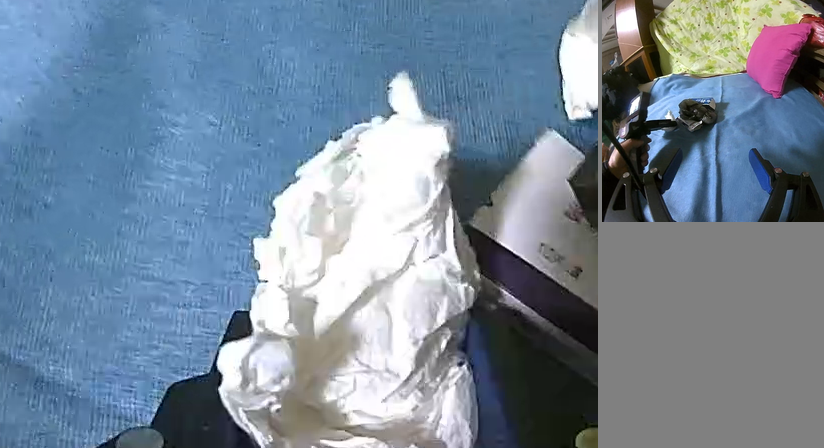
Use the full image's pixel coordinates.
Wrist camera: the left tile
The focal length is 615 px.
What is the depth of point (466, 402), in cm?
9.5
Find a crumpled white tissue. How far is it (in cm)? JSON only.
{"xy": [367, 347], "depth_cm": 9.7}
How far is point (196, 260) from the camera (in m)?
0.14
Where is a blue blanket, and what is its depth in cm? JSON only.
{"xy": [12, 88], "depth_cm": 14.7}
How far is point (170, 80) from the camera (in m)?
0.16
